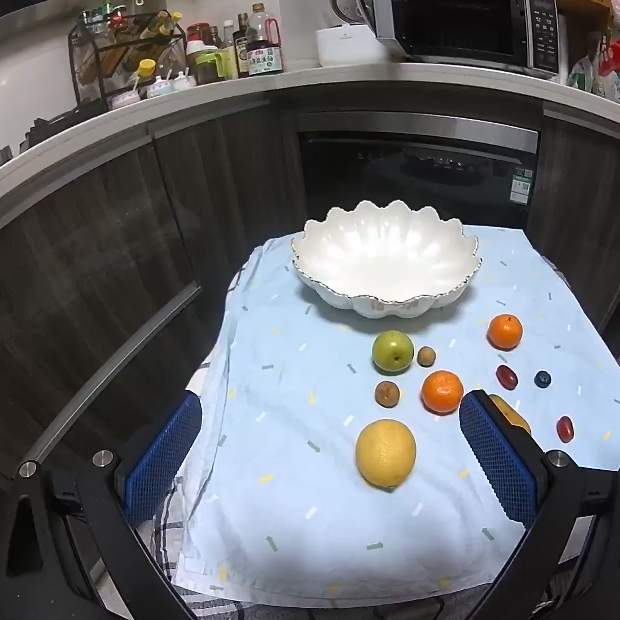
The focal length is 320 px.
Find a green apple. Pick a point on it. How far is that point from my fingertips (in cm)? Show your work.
Where the fingertips would meet: pixel (330, 385), depth ≈ 13.1 cm
Green apple: pixel (392, 351), depth ≈ 33.8 cm
Ahead = object depth - fingertip depth = 33.8 - 13.1 = 20.7 cm
Right of the fingertips ≈ 6.7 cm
Down from the fingertips ≈ 1.7 cm
Distance = sqrt(ahead^2 + right^2 + down^2) = sqrt(20.7^2 + 6.7^2 + 1.7^2) = 21.8 cm
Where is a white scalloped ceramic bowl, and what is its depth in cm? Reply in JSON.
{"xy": [372, 261], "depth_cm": 53.0}
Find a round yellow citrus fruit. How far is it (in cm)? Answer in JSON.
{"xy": [386, 445], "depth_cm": 23.8}
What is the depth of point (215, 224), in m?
0.639
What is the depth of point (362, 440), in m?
0.252
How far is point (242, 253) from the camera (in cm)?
74.6
